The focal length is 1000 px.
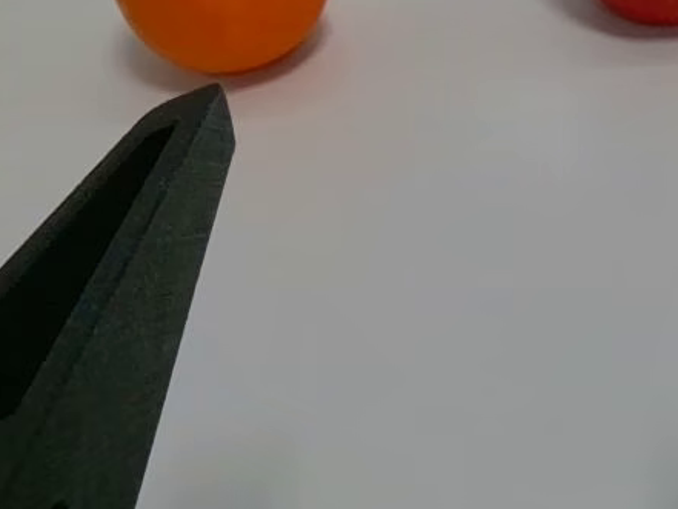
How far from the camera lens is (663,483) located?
20.8 centimetres

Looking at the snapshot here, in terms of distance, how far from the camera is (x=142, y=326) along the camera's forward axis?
9.7cm

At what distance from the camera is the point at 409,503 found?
8.62 inches

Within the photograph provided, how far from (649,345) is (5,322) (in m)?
0.180

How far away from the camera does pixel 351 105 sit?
333 mm

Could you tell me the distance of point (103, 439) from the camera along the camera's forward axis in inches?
3.49

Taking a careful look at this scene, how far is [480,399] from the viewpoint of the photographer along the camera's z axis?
0.771 ft

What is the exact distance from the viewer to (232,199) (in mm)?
307

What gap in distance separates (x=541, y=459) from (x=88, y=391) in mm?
152

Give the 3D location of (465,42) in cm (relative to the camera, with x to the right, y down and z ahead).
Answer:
(4.5, -7.6, 35.2)

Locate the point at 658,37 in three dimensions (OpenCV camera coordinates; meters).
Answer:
(0.112, -0.076, 0.334)

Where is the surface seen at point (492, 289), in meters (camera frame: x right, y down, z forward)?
(0.041, 0.009, 0.260)

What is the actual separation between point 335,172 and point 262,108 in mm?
48

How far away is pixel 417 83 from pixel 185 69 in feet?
0.284

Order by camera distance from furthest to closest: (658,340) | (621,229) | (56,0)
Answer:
(56,0), (621,229), (658,340)

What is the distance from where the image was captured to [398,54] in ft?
1.161

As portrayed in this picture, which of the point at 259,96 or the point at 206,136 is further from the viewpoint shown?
the point at 259,96

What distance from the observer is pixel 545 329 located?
0.247m

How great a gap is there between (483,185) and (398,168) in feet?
0.092

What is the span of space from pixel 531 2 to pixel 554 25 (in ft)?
0.063

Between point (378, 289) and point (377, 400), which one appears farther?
point (378, 289)

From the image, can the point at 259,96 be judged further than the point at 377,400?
Yes

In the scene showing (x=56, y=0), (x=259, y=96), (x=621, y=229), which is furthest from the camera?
(x=56, y=0)
